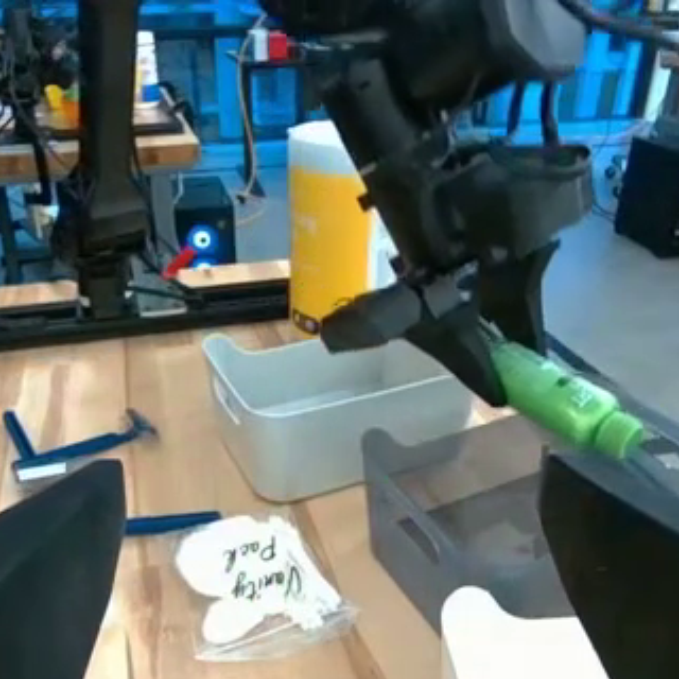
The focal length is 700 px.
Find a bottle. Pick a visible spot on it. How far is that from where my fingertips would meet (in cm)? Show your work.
Where the fingertips would meet: at (350, 497), depth ≈ 10.9 cm
Bottle: at (563, 404), depth ≈ 36.8 cm
Forward = object depth − fingertip depth = 36.8 − 10.9 = 25.9 cm
Right of the fingertips ≈ 13.9 cm
Down from the fingertips ≈ -0.5 cm
Distance = √(forward² + right² + down²) = √(25.9² + 13.9² + (-0.5)²) = 29.4 cm
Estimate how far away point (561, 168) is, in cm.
33.1
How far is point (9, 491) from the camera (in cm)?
51.8
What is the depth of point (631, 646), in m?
0.086
